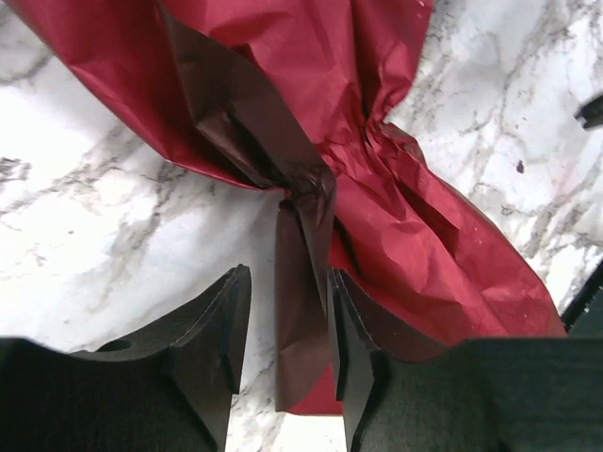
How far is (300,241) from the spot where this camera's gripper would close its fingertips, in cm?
2.9

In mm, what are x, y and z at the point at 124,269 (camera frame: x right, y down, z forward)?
(-89, 19, 181)

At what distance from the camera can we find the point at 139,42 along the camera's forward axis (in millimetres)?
131

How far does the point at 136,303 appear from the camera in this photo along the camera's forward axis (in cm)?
18.6

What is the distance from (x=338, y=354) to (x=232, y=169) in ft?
0.313

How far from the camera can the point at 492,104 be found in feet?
0.836

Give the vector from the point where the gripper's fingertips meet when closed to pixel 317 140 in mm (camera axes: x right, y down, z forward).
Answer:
(12, -56, 4)

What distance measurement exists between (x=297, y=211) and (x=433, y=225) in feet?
0.214

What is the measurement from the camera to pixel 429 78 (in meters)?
0.232

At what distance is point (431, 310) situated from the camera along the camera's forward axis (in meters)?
0.179

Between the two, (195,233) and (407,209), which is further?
(195,233)

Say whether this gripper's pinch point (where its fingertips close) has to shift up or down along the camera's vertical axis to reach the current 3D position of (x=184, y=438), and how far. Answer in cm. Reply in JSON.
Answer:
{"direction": "down", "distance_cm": 2.2}

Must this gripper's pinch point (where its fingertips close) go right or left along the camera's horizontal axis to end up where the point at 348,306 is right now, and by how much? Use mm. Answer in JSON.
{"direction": "right", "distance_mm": 18}

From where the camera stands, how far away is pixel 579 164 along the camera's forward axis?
0.300m

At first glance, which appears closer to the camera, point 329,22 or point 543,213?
point 329,22

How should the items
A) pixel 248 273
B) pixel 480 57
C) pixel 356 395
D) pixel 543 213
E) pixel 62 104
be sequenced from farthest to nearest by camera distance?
pixel 543 213, pixel 480 57, pixel 62 104, pixel 248 273, pixel 356 395

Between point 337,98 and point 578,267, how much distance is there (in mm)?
298

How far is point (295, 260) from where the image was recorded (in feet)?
0.589

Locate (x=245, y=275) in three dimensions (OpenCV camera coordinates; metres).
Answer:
(-0.022, 0.016, 0.136)

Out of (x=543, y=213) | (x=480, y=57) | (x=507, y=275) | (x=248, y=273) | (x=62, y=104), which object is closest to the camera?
(x=248, y=273)

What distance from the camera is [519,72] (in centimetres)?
26.0

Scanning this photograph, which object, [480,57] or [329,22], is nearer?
[329,22]

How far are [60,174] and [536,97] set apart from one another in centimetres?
30.9

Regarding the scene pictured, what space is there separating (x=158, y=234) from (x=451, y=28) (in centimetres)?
21.7

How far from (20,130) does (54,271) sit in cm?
6.4

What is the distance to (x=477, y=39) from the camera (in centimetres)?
24.1

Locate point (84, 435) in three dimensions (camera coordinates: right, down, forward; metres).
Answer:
(-0.026, 0.024, 0.043)
